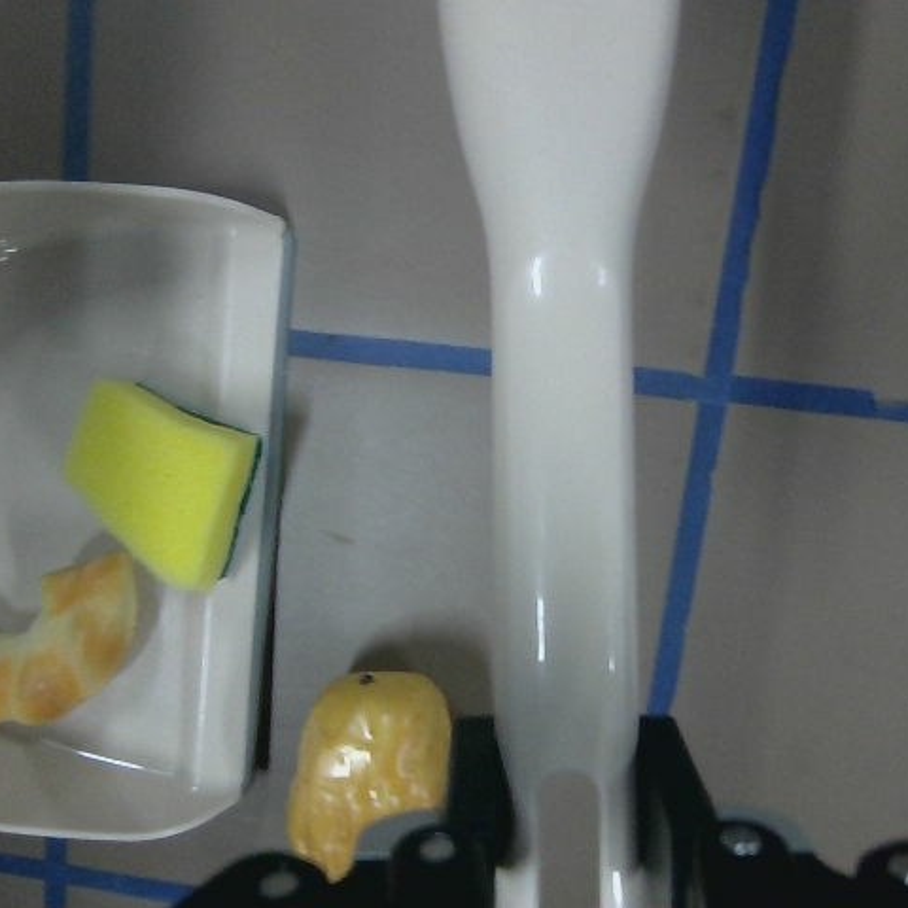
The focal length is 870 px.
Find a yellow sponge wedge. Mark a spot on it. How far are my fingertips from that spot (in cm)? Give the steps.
Where the fingertips would meet: at (566, 777), depth ≈ 16.0 cm
Yellow sponge wedge: at (157, 471), depth ≈ 31.4 cm
Ahead = object depth − fingertip depth = 31.4 − 16.0 = 15.4 cm
Right of the fingertips ≈ -13.6 cm
Down from the fingertips ≈ -5.2 cm
Total distance = √(ahead² + right² + down²) = √(15.4² + (-13.6)² + (-5.2)²) = 21.2 cm
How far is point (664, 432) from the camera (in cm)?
31.6
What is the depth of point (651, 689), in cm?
33.4
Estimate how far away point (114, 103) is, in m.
0.31
